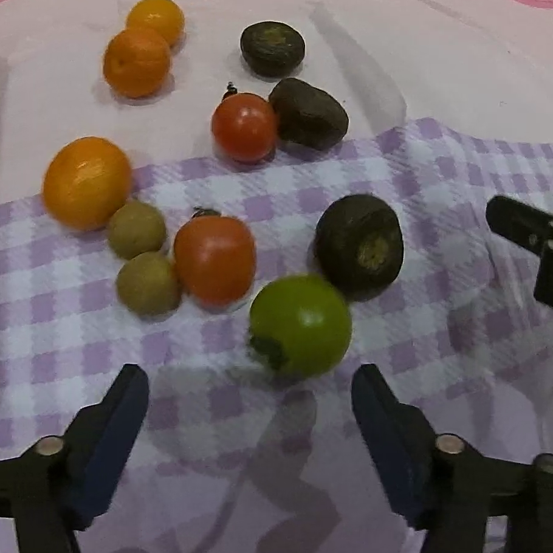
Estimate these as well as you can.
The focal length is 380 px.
Operator: Which has fewer pixel columns between it and the image's left edge: the red tomato at pixel column 215, row 259 or the green tomato at pixel column 301, row 326?
Robot: The red tomato.
Operator: Suppose the red tomato at pixel column 215, row 259 is pushed on its left side, camera view. Does it slide toward the green tomato at pixel column 301, row 326?
Robot: Yes.
